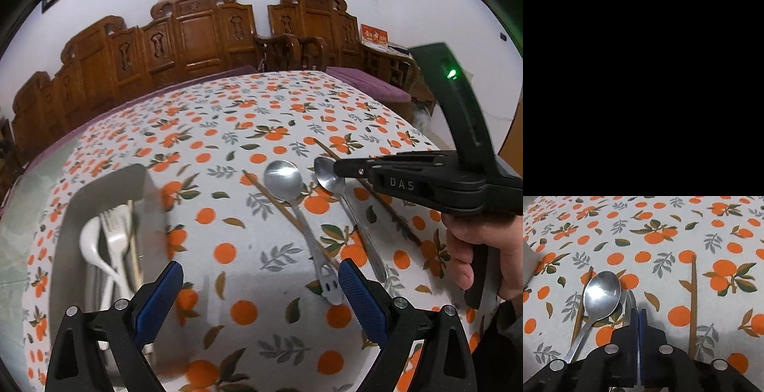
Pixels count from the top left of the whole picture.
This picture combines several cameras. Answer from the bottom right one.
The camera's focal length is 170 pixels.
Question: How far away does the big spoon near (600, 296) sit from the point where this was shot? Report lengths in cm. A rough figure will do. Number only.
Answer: 17

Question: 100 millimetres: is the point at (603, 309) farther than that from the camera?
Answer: Yes.

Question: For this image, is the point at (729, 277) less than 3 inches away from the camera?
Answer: No.

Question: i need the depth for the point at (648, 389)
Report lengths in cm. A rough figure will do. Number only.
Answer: 12

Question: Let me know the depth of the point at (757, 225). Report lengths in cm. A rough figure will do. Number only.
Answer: 20

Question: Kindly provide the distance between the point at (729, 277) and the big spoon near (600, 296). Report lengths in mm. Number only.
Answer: 133

